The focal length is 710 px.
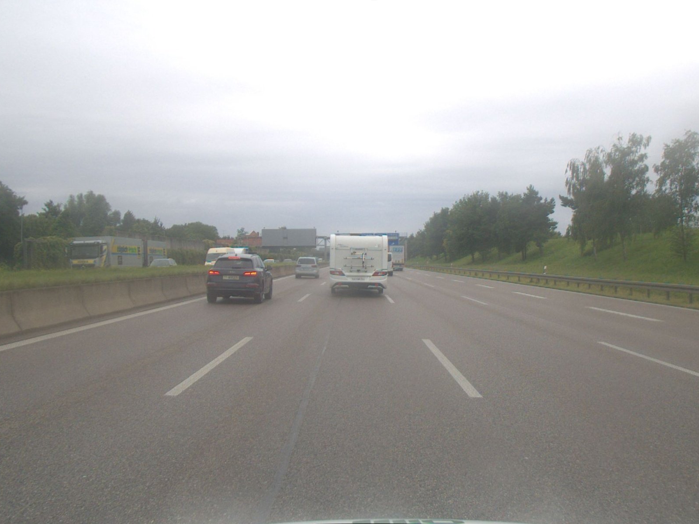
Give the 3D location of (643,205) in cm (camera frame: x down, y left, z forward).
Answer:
(-478, -2632, 6238)

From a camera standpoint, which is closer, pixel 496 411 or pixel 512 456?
pixel 512 456

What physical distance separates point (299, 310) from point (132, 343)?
915cm

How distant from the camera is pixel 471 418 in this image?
6993mm

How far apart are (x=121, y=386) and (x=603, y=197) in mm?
63659

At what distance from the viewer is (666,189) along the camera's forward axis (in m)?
53.6

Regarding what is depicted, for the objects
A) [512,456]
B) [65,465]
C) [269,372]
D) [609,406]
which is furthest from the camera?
[269,372]

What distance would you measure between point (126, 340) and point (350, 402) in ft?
22.0

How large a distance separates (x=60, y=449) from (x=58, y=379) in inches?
142

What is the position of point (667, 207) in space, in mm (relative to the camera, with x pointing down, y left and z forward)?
(-3863, -23571, 51590)

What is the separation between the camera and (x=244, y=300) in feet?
74.5

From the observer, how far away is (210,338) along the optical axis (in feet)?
45.2

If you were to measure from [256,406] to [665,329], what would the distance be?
500 inches

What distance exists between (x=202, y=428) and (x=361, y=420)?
1495mm

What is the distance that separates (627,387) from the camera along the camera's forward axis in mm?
8780

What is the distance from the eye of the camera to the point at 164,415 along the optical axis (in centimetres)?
706

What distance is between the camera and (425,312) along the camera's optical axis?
69.8 feet

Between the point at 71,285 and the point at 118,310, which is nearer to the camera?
the point at 71,285

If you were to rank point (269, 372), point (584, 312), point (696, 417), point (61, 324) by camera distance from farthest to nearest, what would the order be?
point (584, 312) → point (61, 324) → point (269, 372) → point (696, 417)

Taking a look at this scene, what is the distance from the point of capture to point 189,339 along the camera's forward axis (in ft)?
44.5

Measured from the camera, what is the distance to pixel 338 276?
93.1 ft

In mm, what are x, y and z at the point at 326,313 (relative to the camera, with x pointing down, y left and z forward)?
(1426, 686, 20626)

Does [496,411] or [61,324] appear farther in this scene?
[61,324]
